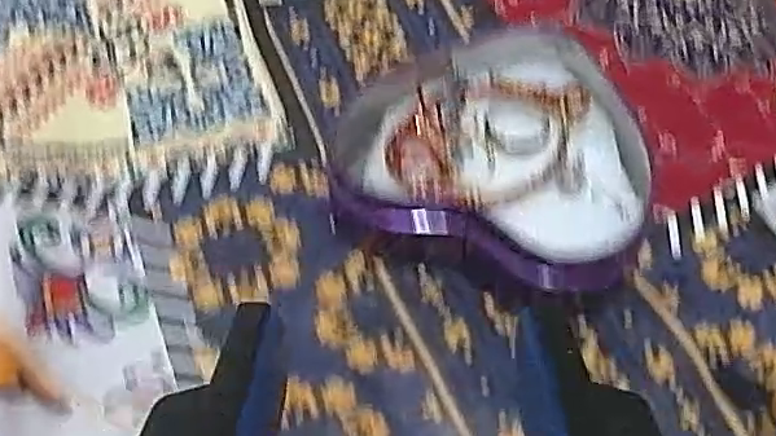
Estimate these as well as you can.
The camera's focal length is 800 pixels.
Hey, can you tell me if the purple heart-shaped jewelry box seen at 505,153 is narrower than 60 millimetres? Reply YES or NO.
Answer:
NO.
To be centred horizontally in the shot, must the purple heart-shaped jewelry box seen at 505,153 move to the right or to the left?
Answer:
left
